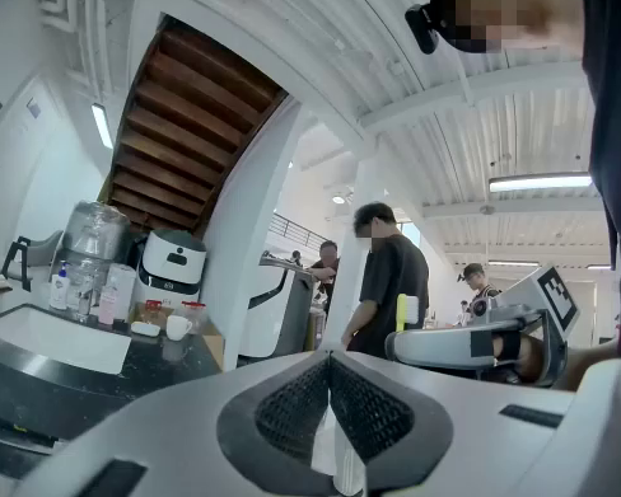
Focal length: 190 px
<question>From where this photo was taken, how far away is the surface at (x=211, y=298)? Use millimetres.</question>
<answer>Approximately 1447 mm</answer>
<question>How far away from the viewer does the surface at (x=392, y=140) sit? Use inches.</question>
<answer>Approximately 72 in</answer>
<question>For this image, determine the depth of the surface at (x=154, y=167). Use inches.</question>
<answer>Approximately 69 in</answer>
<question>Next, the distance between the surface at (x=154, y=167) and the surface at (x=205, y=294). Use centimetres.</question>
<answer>Approximately 154 cm</answer>
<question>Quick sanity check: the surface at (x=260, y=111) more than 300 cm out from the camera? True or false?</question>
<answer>False</answer>
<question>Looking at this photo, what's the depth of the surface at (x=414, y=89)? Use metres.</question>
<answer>Approximately 1.20 m</answer>
